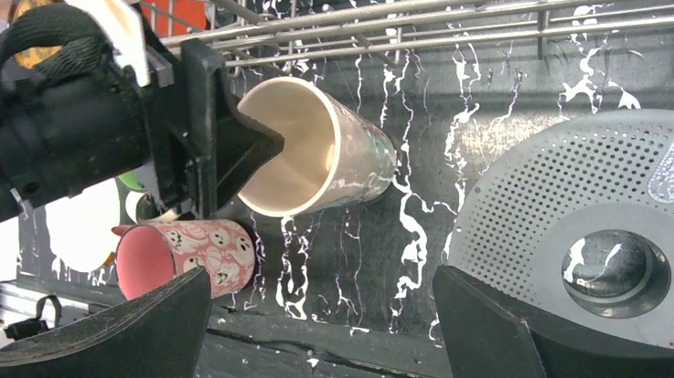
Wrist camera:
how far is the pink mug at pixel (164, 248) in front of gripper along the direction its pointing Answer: In the pointing direction, the distance still to close between the jaws and the pink mug at pixel (164, 248) is 13.5 centimetres.
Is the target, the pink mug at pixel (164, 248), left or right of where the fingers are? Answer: Horizontally, the pink mug at pixel (164, 248) is offset from the gripper to the left.
